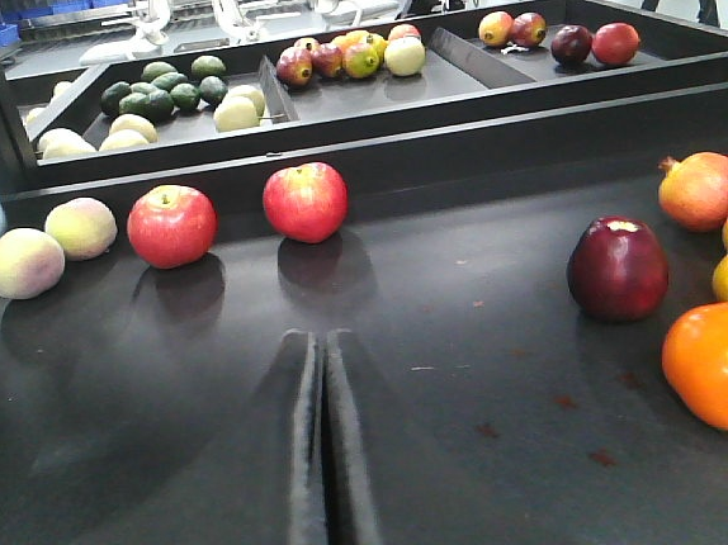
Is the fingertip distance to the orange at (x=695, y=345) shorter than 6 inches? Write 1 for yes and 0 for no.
0

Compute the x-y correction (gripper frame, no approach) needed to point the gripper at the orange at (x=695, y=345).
right: 10.0 inches / down: 6.2 inches

